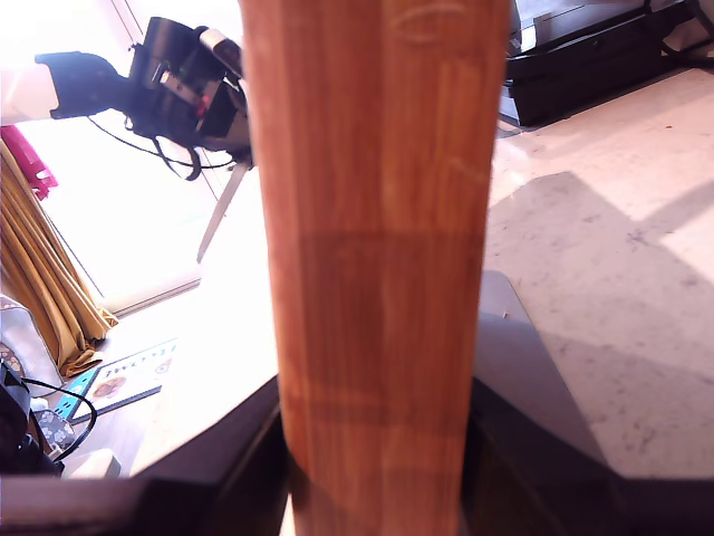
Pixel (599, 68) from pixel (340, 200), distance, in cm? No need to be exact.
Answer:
63 cm
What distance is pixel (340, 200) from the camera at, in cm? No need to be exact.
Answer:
7 cm
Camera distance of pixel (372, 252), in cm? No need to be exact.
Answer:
8 cm
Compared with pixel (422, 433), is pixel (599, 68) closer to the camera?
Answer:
No
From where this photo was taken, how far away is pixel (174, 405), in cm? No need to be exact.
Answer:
37 cm
